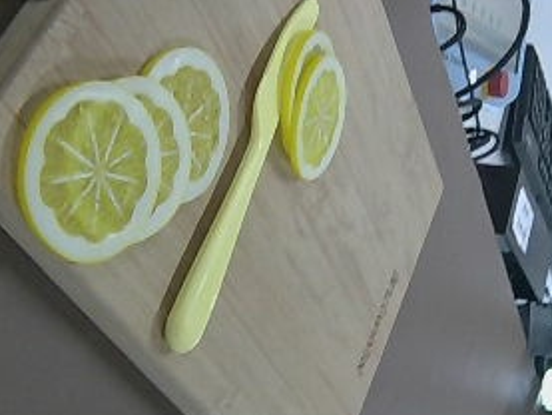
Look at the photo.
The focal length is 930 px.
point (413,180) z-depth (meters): 0.568
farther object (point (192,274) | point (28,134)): point (192,274)
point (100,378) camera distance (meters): 0.360
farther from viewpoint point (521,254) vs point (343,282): point (521,254)
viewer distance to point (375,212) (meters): 0.525
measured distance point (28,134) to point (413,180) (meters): 0.325
